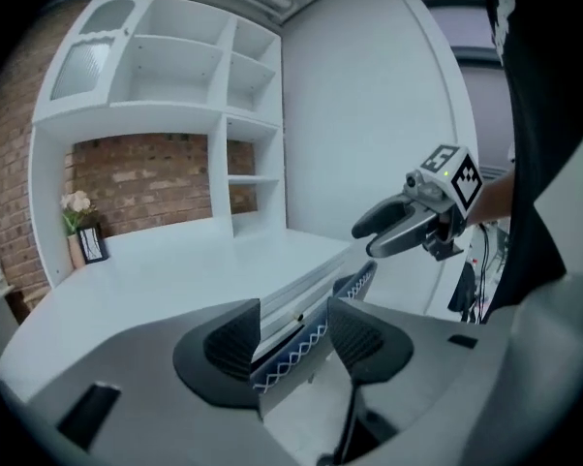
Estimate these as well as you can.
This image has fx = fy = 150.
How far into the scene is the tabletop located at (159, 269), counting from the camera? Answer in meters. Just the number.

0.327

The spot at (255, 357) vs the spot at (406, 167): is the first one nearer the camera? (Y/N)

Y

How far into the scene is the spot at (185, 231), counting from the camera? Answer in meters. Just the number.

0.599

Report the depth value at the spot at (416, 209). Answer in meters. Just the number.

0.156

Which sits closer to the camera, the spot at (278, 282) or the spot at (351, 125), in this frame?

spot at (278, 282)

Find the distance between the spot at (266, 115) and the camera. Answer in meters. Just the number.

0.634

